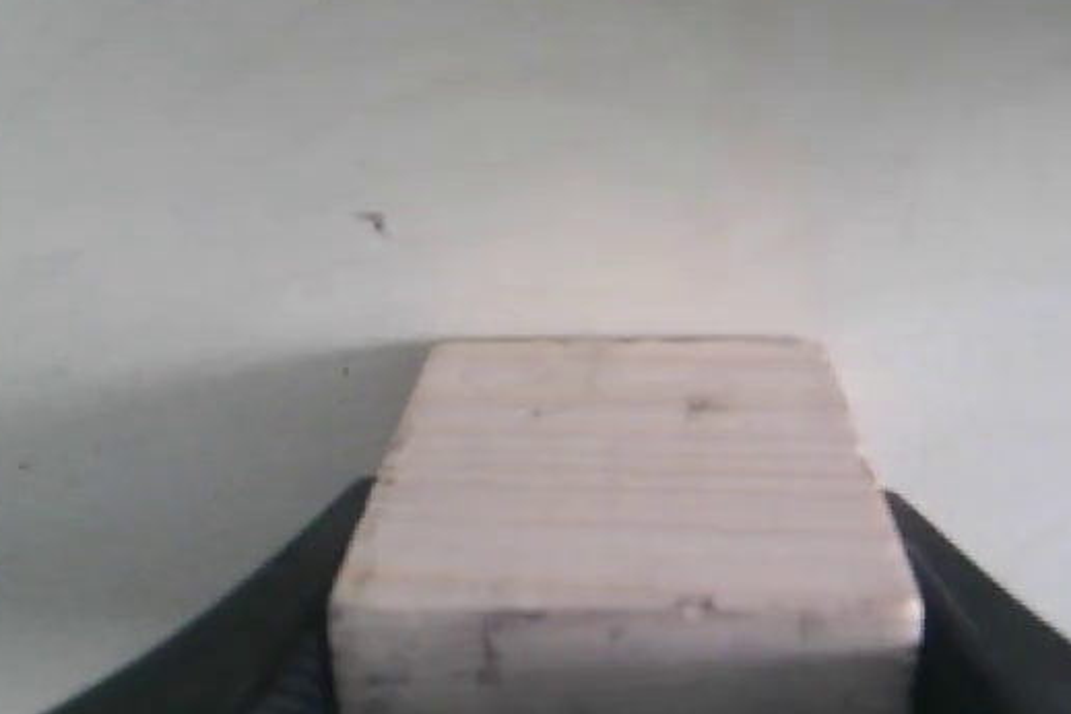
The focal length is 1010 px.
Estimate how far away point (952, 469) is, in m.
0.137
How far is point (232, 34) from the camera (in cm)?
11.0
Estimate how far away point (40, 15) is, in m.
0.110
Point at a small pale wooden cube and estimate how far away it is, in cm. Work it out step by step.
Position in the image: (626, 597)
Edge pixels: (337, 585), (913, 585)
Size in the image = 913 - 337 = 576 px
Physical size ~ 4.6 cm
Distance from the camera = focal length * physical size / size in the image = 1010 * 4.6 / 576 = 8.1 cm
